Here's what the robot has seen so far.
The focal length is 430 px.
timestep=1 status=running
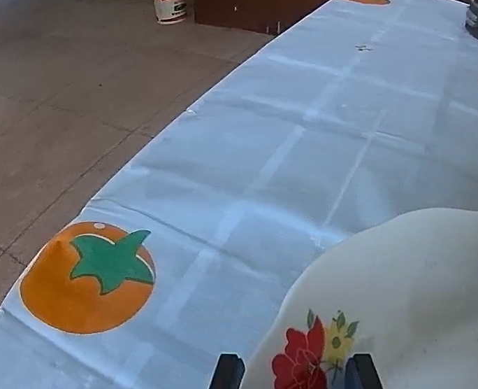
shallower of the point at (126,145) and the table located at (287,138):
the table located at (287,138)
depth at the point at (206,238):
25.8 centimetres
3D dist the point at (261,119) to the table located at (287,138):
3.5 centimetres
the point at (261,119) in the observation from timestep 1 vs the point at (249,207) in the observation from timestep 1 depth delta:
7.7 centimetres
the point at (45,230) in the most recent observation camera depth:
145.6 centimetres
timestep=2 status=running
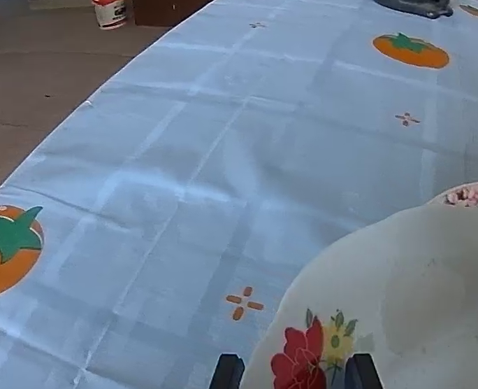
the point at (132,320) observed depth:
21.5 centimetres
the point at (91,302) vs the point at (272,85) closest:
the point at (91,302)
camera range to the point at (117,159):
31.5 centimetres
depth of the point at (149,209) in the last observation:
27.3 centimetres
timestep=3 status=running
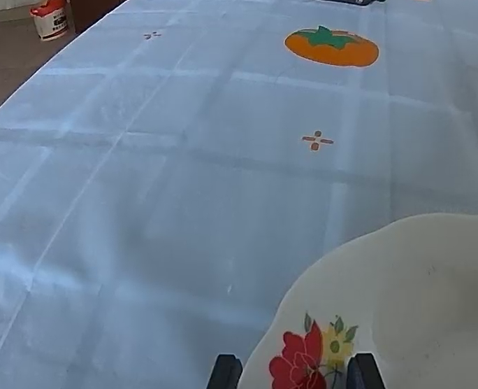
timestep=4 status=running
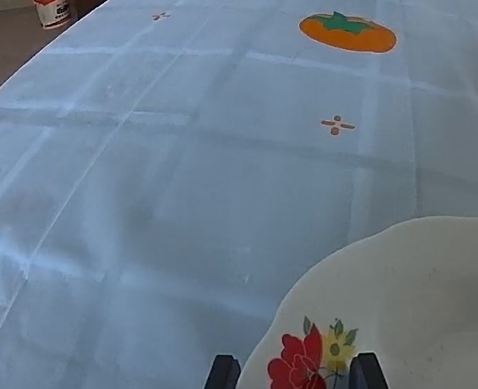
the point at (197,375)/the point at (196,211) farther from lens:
the point at (196,211)
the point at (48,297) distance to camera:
18.0 centimetres
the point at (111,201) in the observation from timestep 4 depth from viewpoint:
22.2 centimetres
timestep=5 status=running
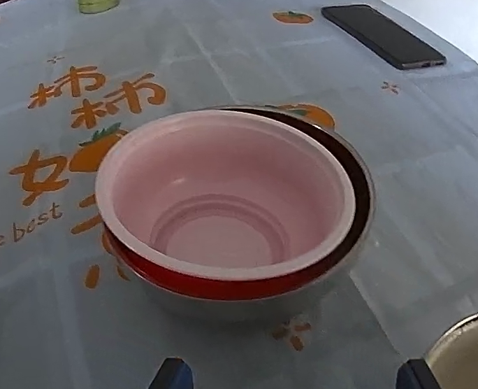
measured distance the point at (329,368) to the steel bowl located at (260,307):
6.3 centimetres
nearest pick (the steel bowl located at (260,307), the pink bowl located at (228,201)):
the steel bowl
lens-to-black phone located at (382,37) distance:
44.9 centimetres
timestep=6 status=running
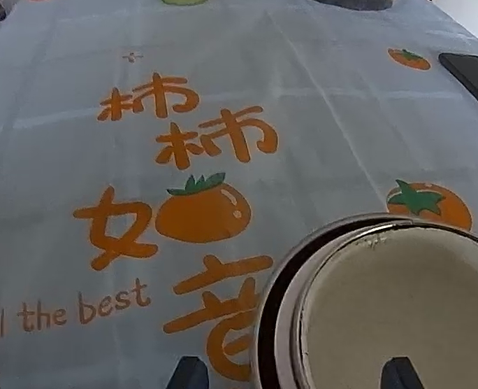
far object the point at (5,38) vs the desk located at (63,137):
the point at (5,38)
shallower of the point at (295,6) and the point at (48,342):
the point at (48,342)
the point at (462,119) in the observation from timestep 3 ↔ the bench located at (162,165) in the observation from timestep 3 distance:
22.7 centimetres
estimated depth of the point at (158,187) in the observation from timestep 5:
22.4 centimetres
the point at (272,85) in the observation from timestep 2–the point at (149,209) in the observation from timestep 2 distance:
17.5 centimetres
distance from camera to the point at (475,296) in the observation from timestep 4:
13.2 centimetres
